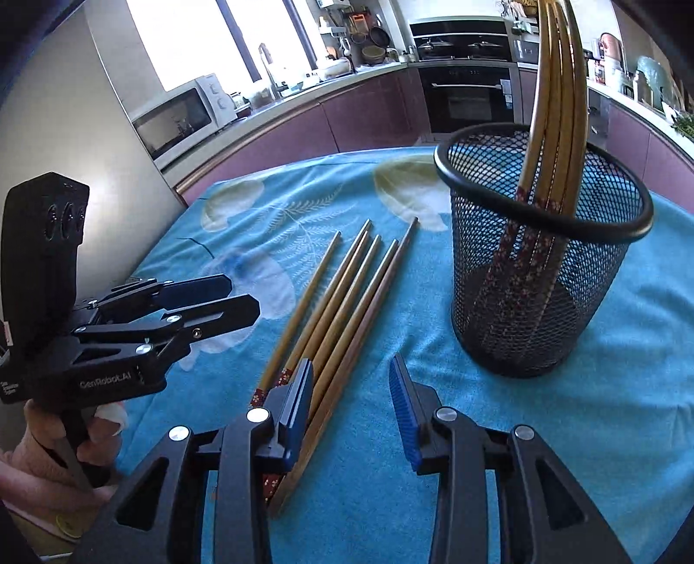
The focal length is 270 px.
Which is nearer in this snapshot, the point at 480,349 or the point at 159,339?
the point at 159,339

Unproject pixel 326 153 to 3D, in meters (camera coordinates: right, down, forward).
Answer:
(-0.084, -0.618, 1.001)

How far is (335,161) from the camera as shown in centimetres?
31.3

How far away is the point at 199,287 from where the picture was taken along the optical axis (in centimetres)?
17.4

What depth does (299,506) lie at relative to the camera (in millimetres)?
106

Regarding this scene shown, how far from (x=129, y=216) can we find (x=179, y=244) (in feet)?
0.606

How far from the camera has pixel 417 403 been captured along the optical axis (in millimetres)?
84

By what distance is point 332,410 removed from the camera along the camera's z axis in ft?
0.447

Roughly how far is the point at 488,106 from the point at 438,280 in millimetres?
2319

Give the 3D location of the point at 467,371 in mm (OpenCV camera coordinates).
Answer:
(64, 38, 128)

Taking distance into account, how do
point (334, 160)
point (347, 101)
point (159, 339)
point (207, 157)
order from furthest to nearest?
1. point (347, 101)
2. point (207, 157)
3. point (334, 160)
4. point (159, 339)

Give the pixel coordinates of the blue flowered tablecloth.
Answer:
(564,434)

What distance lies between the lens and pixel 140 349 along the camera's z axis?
8.0 centimetres

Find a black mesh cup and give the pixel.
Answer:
(542, 282)

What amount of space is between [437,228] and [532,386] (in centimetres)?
14.1

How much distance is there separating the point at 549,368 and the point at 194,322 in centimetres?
18.4

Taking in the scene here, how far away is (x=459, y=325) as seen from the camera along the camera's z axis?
0.448ft

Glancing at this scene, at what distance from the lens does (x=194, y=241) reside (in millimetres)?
339

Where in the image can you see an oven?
(469, 96)

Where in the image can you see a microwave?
(182,117)

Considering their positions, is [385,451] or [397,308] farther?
[397,308]
